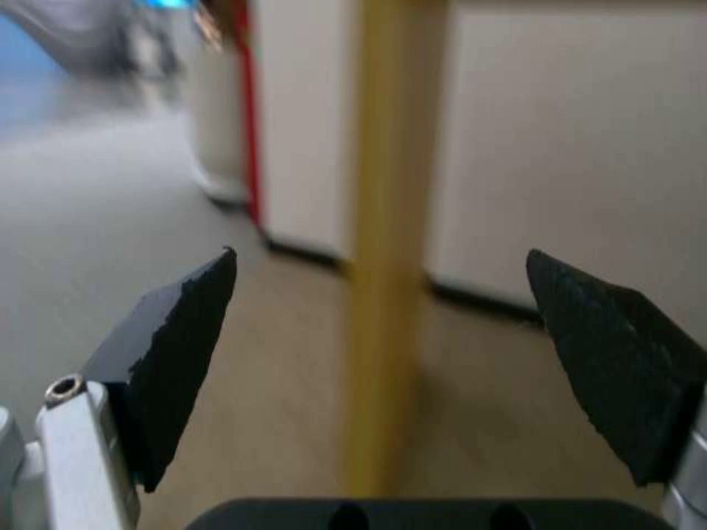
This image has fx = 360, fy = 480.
Pixel (x=618, y=372) has a depth from the camera of 8.2 centimeters.
The Euclidean distance from pixel (x=604, y=306) to pixel (x=680, y=353) measures 1.6 centimeters.
The camera sees pixel (x=645, y=423) at a depth of 7.5 centimeters.
Relative to the camera, pixel (x=680, y=353) sits at a depth of 7.3 centimeters.
The z-distance from the camera to pixel (x=604, y=306) is 8.6 centimeters.
The depth of pixel (x=163, y=408) is 7.8 centimeters.
Seen from the camera, pixel (x=591, y=378) lies at a depth of 9.0 centimeters.
